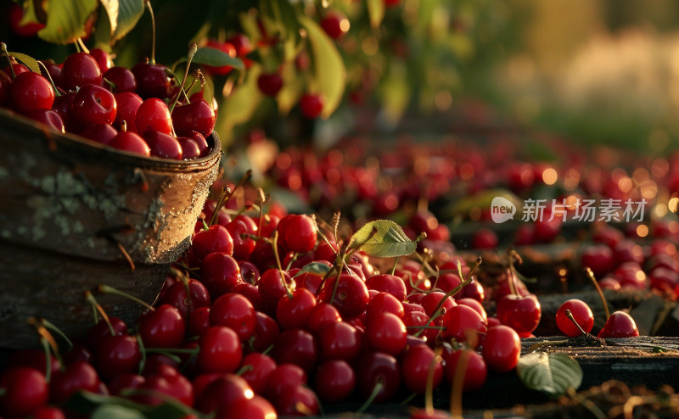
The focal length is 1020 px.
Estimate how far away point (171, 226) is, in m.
0.450
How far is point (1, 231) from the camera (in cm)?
40.6
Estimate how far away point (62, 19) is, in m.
0.539
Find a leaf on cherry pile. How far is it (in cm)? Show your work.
Location: (549, 372)
Endpoints: (516, 367), (581, 377)
Apparent size = sqrt((581 - 516)**2 + (377 - 367)**2) = 66 px
Real size ~ 2.9 cm
Depth = focal length * real size / apparent size = 1020 * 2.9 / 66 = 44.8 cm
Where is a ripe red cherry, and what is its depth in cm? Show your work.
Location: (502, 349)
Endpoints: (501, 371), (502, 325)
Apparent size = sqrt((502 - 501)**2 + (371 - 325)**2) = 46 px
Real size ~ 2.1 cm
Depth = focal length * real size / apparent size = 1020 * 2.1 / 46 = 46.6 cm
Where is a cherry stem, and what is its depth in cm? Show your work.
Location: (186, 73)
Endpoints: (171, 114), (194, 42)
Apparent size = sqrt((194 - 171)**2 + (114 - 42)**2) = 76 px
Real size ~ 3.7 cm
Depth = focal length * real size / apparent size = 1020 * 3.7 / 76 = 49.7 cm
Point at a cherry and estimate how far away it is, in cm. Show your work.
Location: (345, 294)
Endpoints: (324, 285), (367, 304)
Apparent size = sqrt((367 - 324)**2 + (304 - 285)**2) = 47 px
Real size ~ 2.2 cm
Depth = focal length * real size / apparent size = 1020 * 2.2 / 47 = 47.7 cm
